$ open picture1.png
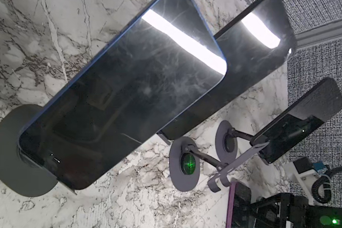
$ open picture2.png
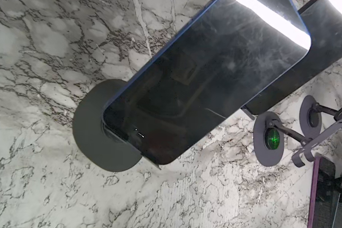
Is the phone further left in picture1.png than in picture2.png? yes
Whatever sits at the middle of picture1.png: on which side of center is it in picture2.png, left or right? right
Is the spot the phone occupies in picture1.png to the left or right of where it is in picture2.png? left
